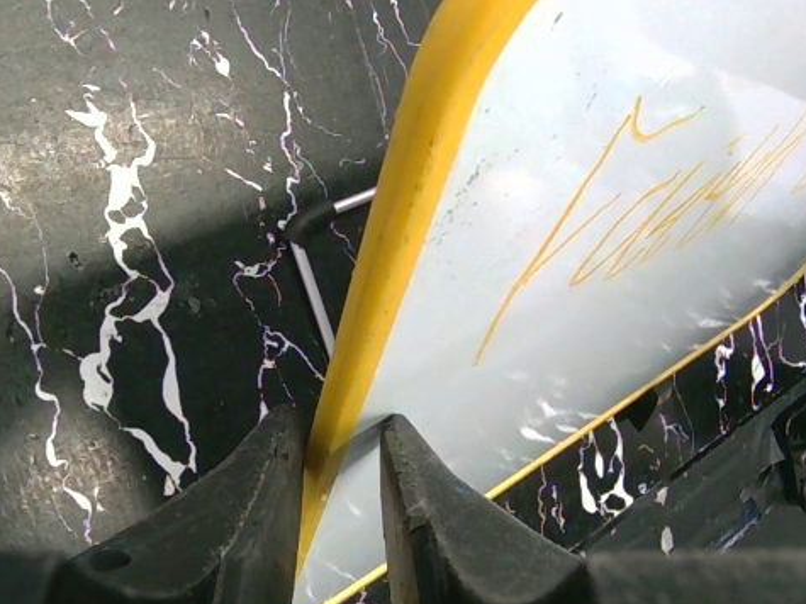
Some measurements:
Say the robot moves its gripper 1 cm forward in the direction it's pointing. Would the fingertips end up short of where they'd be level with the whiteboard seen at (740, 65)? Answer in JSON.
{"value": true}
In the camera image, which side of the whiteboard seen at (740, 65) is the gripper on: left or right? Answer in JSON.
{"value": "left"}
